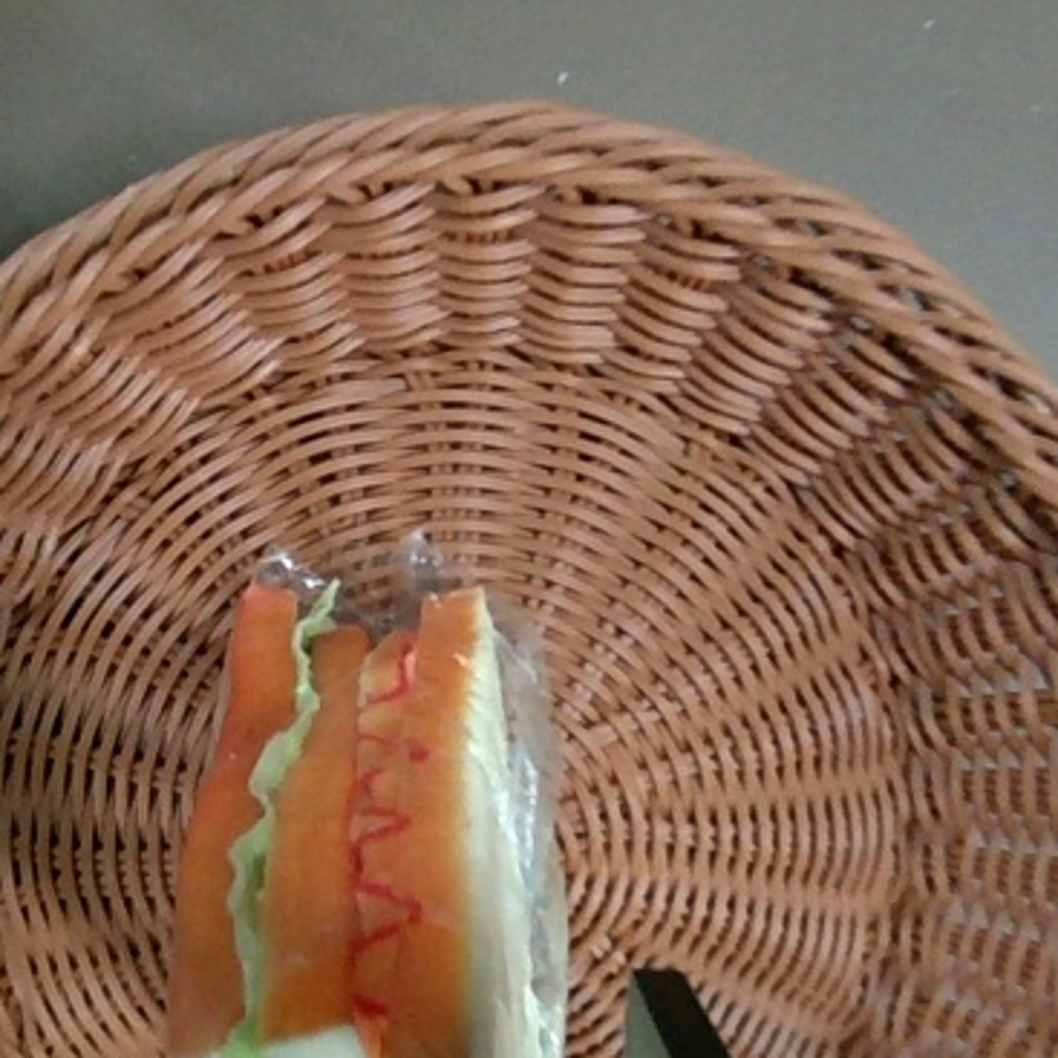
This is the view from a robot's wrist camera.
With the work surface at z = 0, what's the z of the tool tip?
The tips are 105 mm up.

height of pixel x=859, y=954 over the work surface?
It's 19 mm up.

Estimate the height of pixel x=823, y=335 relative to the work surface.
It's 46 mm up.

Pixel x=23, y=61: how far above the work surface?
It's 0 mm up.

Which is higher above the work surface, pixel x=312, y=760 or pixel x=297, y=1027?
It's pixel x=297, y=1027.

